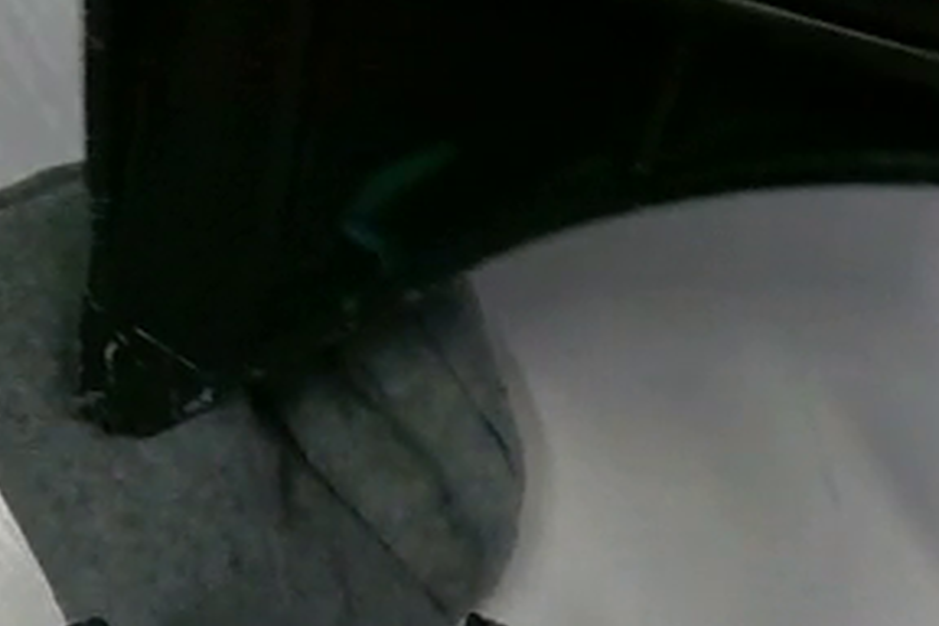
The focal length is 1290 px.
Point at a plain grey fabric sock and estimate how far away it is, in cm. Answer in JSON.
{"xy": [288, 552], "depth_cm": 19.1}
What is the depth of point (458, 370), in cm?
20.3
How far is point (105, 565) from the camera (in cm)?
19.3
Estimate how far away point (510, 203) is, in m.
0.14
